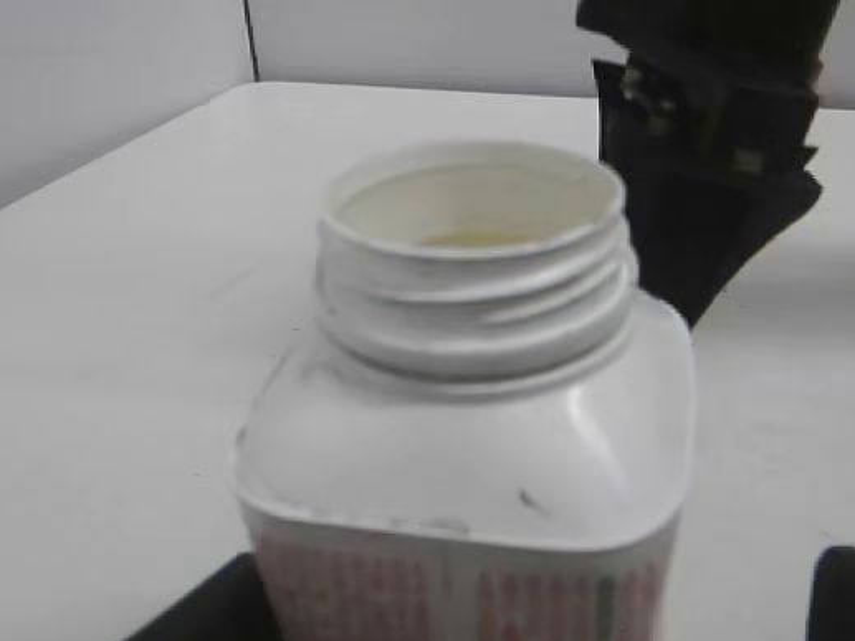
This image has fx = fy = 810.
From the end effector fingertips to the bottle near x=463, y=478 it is 43 millimeters.
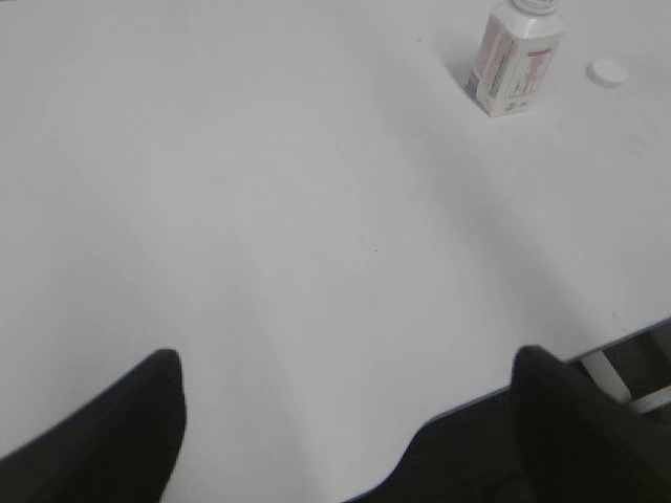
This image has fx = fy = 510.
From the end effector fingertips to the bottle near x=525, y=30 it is 441 millimeters.
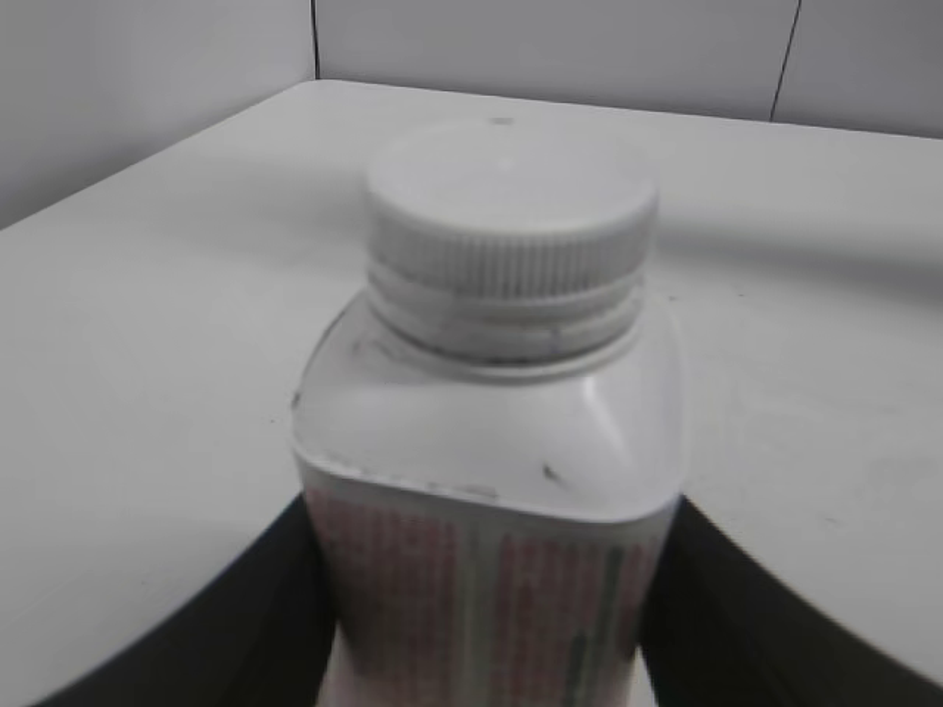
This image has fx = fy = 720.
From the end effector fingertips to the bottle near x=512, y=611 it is 25 millimeters.
